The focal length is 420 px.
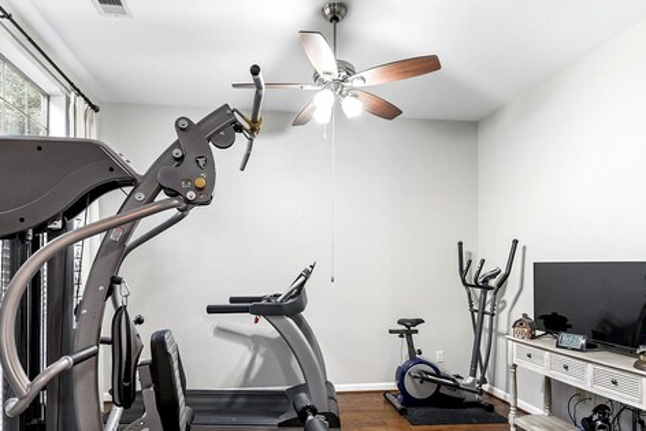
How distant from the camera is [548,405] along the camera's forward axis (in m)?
3.25

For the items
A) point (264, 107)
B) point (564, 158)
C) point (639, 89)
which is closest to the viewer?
point (639, 89)

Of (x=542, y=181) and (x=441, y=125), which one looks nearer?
(x=542, y=181)

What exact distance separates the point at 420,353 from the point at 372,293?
0.73 metres

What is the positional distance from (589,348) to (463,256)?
5.70 feet

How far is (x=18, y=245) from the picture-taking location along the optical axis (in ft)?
4.41

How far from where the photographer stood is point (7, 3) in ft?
7.73

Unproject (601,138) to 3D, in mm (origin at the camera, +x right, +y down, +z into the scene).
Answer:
(1927, -523, 3126)

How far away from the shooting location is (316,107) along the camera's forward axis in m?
2.72

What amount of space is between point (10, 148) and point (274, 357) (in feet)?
10.4

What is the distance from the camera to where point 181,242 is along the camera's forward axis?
392 centimetres

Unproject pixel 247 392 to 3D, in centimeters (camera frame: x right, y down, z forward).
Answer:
(-68, 157, 360)

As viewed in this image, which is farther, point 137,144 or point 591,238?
point 137,144

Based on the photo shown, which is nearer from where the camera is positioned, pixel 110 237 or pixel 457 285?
pixel 110 237

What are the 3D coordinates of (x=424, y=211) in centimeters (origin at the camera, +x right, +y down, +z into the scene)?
(104, -3, 446)

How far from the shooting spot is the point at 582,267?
295cm

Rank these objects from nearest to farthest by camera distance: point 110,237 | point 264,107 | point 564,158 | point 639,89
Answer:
1. point 110,237
2. point 639,89
3. point 564,158
4. point 264,107

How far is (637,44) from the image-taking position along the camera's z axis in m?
2.89

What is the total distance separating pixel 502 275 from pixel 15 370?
371 centimetres

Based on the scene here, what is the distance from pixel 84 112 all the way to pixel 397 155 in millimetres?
2921

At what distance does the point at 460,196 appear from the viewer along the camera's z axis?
4561 mm

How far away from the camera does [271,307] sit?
9.76ft

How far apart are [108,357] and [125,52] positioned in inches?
103
